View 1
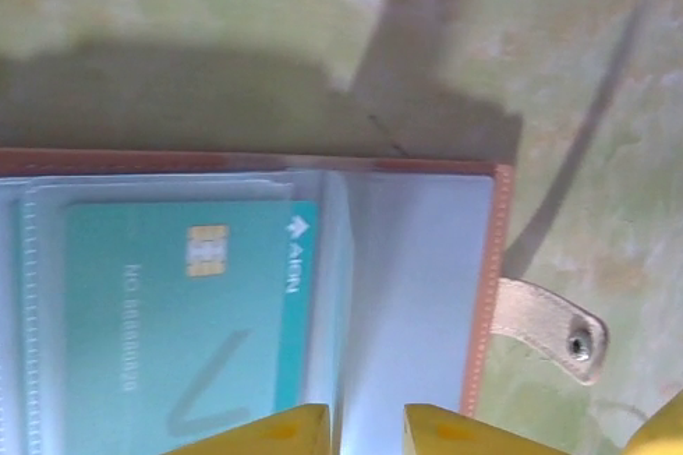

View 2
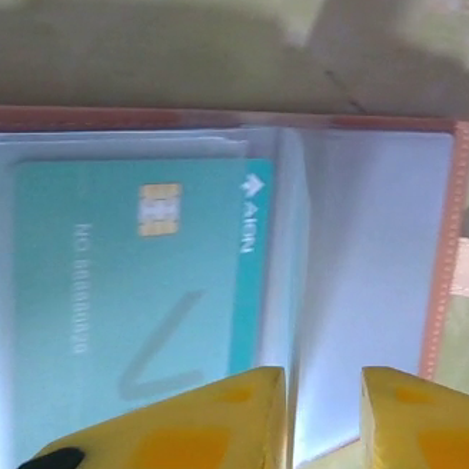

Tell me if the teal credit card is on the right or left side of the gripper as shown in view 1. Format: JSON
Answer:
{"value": "left"}
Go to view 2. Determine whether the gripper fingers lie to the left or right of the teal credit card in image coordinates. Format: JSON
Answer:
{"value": "right"}
